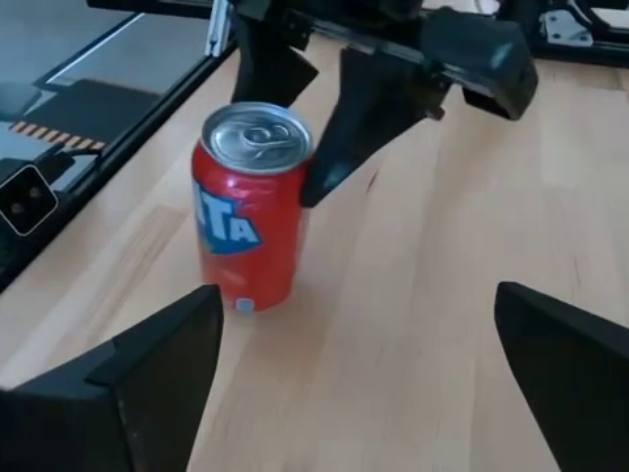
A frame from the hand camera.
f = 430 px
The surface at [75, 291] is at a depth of 29.8 cm.
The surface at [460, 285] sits 29.7 cm from the camera.
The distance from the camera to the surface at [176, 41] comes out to 229.8 cm.
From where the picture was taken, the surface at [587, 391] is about 7.4 cm away.
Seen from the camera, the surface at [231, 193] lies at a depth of 19.8 cm.
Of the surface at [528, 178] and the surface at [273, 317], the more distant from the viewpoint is the surface at [528, 178].
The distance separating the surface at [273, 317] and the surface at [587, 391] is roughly 22.3 cm.
